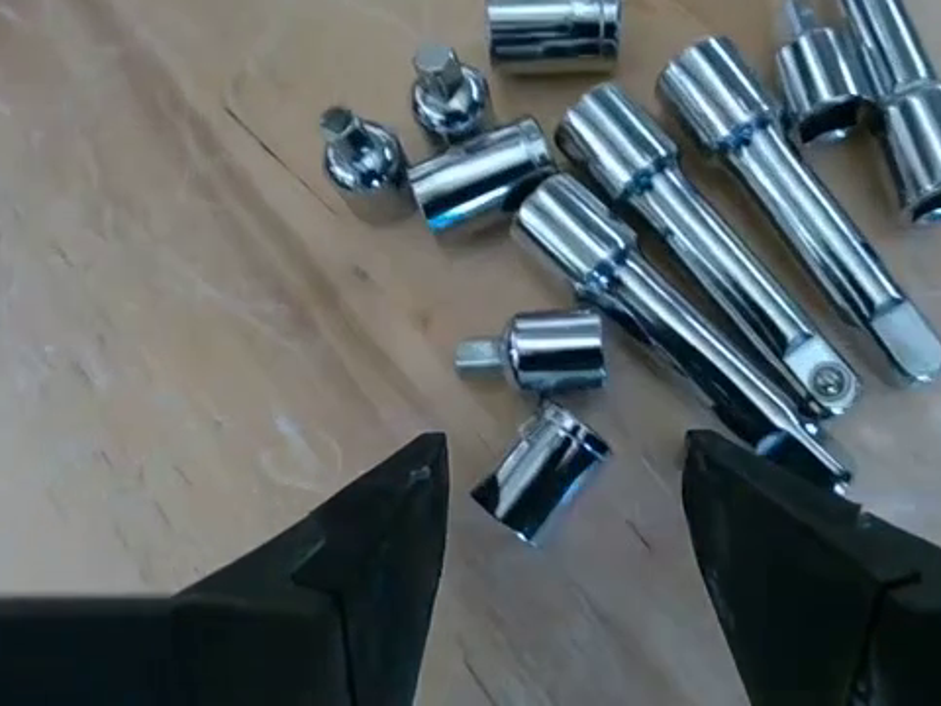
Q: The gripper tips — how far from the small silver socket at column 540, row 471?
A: 0.3 inches
